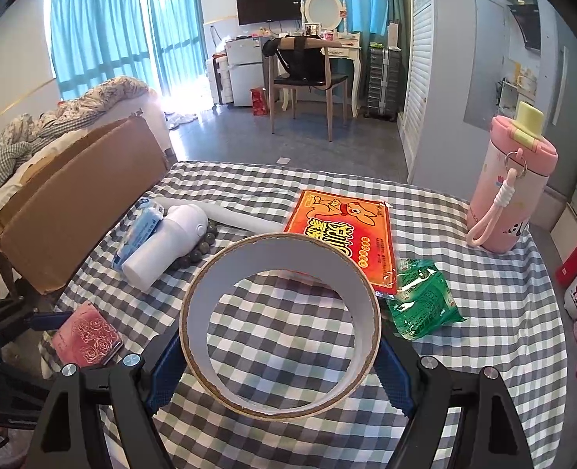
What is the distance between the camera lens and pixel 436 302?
153 mm

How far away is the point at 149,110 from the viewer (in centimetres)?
125.2

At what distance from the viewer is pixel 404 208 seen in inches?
10.29

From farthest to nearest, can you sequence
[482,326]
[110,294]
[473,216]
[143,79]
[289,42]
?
[143,79]
[289,42]
[473,216]
[110,294]
[482,326]

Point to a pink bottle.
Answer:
(510, 187)

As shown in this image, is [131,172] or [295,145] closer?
[131,172]

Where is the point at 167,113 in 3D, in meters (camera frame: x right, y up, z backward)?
(-1.508, 1.565, -2.518)

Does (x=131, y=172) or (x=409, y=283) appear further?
(x=131, y=172)

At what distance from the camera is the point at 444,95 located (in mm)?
792

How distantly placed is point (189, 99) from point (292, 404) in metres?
3.261

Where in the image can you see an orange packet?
(344,238)

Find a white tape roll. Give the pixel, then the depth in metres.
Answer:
(279, 325), 0.173 metres

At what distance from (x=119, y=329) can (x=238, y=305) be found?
0.117 m

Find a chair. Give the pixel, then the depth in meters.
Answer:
(309, 82), 1.309 meters

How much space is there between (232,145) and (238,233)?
1.593 m

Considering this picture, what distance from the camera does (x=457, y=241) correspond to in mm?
217

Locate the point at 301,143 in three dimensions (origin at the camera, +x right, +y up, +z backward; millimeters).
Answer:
(94, 631, -1590)

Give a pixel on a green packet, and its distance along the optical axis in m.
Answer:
[422,297], 0.158 m

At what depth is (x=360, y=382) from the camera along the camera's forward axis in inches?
2.81

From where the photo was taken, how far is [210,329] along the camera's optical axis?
0.171 m

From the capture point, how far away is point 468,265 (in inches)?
7.75

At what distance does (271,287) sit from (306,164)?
4.148 ft
